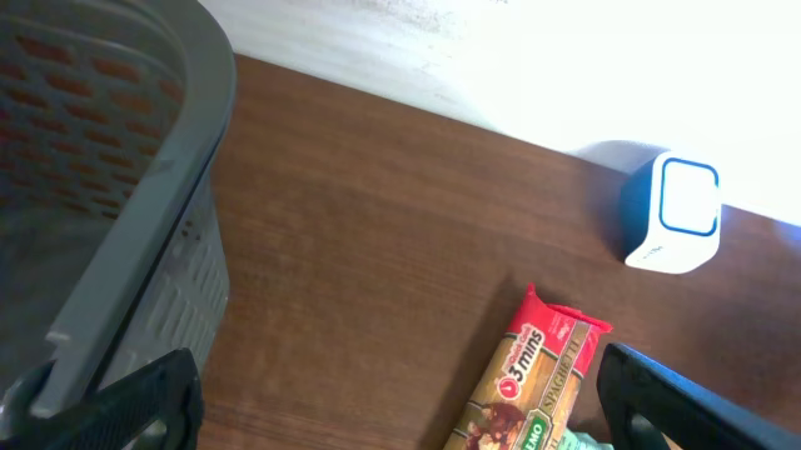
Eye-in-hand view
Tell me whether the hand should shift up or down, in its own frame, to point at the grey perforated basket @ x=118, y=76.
up
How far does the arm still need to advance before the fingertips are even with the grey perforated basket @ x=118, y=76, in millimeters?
approximately 169 millimeters
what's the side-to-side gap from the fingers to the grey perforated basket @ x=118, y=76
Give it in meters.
left: 0.159 meters
